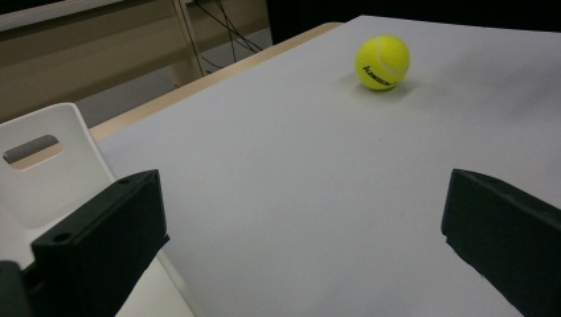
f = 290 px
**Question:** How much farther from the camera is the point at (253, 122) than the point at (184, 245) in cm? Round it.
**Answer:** 13

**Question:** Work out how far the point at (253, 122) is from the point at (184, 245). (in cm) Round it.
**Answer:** 18

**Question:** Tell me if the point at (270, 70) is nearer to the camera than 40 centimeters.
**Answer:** no

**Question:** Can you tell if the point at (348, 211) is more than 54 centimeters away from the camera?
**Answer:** no

